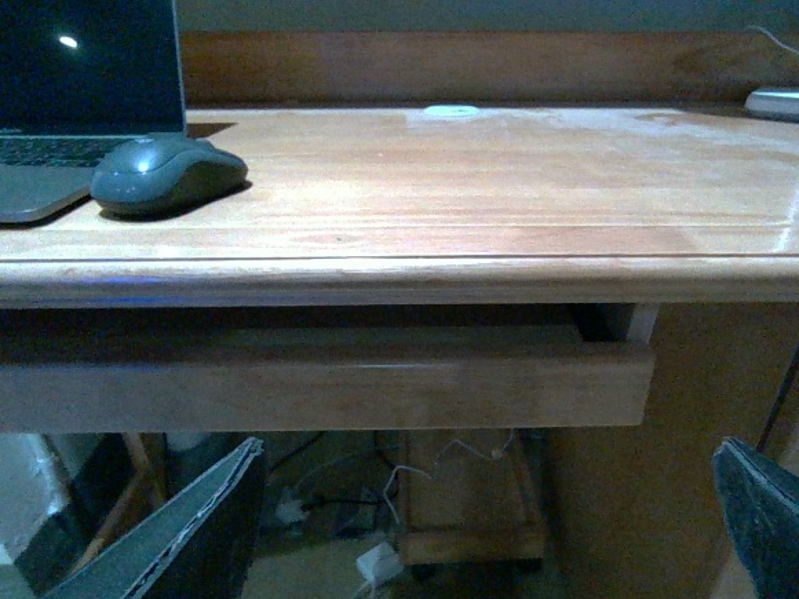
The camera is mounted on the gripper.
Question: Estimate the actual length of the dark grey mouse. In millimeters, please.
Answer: 92 mm

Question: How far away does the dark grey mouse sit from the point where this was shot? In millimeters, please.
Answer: 312 mm

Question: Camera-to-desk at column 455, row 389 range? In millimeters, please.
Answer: 309 mm

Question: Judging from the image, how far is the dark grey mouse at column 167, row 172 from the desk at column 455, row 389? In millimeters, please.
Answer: 206 mm

